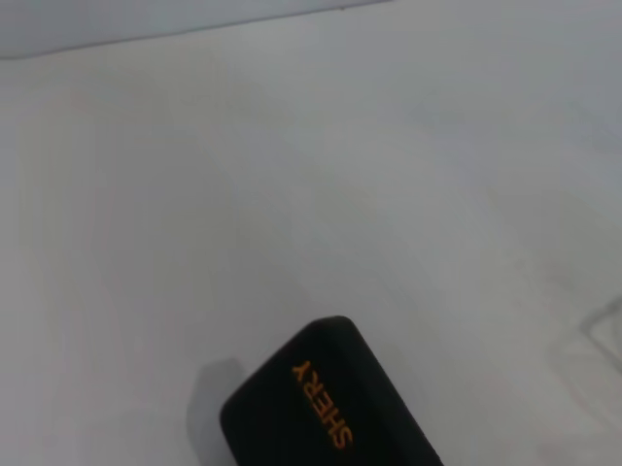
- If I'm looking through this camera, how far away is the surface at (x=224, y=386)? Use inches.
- about 10.6 in
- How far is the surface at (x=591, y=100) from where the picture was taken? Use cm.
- about 48.5 cm
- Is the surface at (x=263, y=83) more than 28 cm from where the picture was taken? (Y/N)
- Y
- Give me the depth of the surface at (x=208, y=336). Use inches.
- about 11.0 in
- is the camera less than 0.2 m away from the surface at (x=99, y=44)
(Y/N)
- N
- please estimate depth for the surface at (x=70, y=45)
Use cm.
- about 37.3 cm
